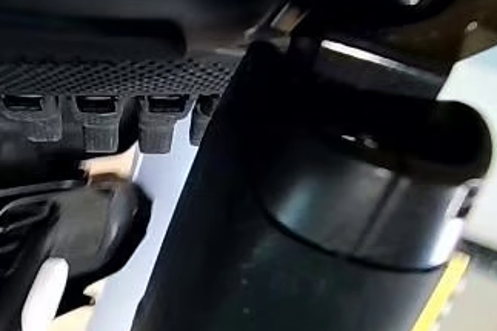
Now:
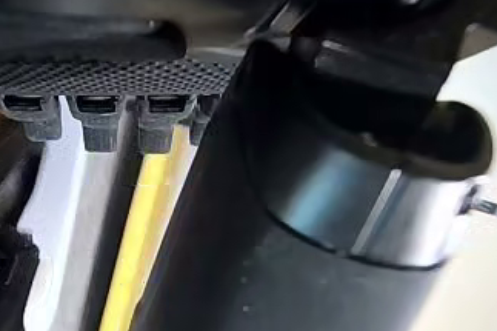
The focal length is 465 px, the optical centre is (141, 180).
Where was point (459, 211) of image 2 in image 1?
on the gripper
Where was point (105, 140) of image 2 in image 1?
on the gripper
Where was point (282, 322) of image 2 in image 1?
on the gripper
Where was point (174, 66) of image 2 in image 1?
on the gripper
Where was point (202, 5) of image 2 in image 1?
on the gripper
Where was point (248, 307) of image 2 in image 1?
on the gripper
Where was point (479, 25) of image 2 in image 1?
on the gripper
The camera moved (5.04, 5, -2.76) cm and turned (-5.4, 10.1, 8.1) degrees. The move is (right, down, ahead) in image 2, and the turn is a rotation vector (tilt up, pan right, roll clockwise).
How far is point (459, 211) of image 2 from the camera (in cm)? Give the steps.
Match in image 1: it moves with the camera, so can't triangulate
Depth ≈ 5.8 cm
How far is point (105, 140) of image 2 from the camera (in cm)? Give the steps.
Match in image 1: it moves with the camera, so can't triangulate
Depth ≈ 15.8 cm
